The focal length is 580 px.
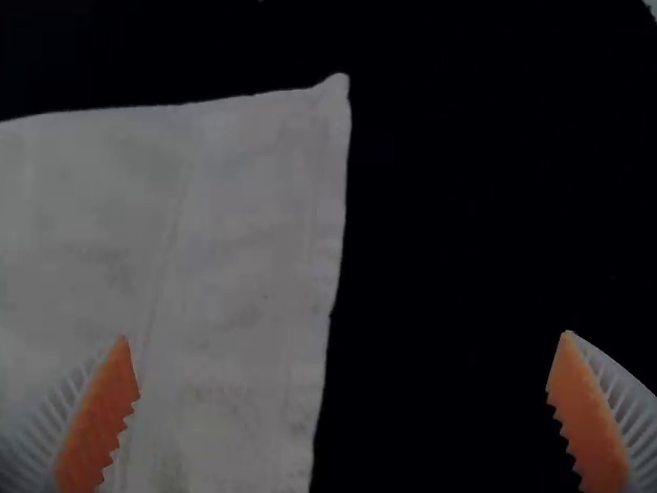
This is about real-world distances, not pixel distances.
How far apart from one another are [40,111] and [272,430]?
27.8 cm

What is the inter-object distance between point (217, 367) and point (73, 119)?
0.659ft

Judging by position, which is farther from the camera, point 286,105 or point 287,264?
point 286,105

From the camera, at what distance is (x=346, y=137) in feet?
0.91

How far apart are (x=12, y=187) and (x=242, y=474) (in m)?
0.24

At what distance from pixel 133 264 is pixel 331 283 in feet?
0.33

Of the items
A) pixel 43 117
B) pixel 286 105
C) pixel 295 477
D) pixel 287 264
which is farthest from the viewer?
pixel 43 117

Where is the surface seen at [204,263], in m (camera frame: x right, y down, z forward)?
(-0.057, 0.008, 0.262)

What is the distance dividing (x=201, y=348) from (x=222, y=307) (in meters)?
0.02

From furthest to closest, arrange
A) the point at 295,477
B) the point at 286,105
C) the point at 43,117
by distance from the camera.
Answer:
the point at 43,117 → the point at 286,105 → the point at 295,477

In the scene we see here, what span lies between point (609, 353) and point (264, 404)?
0.14m

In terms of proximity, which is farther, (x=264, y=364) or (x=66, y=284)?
(x=66, y=284)

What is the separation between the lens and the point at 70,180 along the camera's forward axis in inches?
12.07

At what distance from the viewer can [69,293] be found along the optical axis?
271 millimetres

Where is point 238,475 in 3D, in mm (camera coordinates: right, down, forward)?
(-37, 92, 215)

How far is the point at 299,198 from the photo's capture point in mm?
267

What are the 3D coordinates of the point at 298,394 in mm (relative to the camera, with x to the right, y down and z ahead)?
(-12, 59, 226)

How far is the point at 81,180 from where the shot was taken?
0.30 metres

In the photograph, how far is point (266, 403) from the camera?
0.23m

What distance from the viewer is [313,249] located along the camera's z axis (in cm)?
25.4

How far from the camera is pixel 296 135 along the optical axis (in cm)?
28.4

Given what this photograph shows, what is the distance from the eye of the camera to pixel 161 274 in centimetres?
26.5

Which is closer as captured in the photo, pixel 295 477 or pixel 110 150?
pixel 295 477
